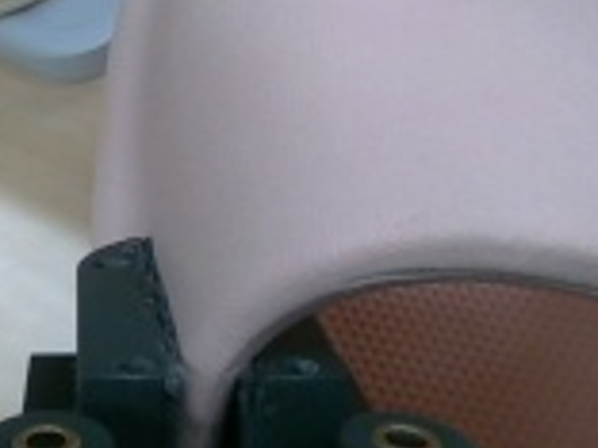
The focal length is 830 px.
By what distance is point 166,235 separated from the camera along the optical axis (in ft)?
0.322

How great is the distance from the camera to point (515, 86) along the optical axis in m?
0.103

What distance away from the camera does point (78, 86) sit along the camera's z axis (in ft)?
0.782

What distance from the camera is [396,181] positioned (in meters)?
0.090

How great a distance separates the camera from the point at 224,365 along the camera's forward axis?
0.083 m

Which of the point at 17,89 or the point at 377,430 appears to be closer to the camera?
the point at 377,430

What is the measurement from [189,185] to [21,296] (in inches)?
4.90

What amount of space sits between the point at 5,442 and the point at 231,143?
46 millimetres

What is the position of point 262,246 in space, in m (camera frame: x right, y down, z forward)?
(-0.004, 0.002, 0.087)

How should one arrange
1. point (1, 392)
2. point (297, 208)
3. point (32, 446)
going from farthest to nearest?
1. point (1, 392)
2. point (297, 208)
3. point (32, 446)

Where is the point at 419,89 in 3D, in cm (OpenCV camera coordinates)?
(1.3, -1.5, 10.0)

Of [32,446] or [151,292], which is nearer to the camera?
[32,446]

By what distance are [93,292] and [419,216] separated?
3.4cm

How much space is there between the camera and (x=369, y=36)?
0.351 feet

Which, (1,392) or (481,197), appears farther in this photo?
(1,392)

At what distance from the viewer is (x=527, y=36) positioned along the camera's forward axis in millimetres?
111

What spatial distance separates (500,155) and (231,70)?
0.117ft

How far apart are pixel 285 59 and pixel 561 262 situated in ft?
0.133

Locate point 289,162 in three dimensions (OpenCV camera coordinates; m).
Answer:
(-0.001, -0.007, 0.093)

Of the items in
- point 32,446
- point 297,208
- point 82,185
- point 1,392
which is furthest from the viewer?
point 82,185

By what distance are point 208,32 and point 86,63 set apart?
4.83 inches

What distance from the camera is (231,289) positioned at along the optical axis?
0.086m

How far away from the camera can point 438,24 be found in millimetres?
110
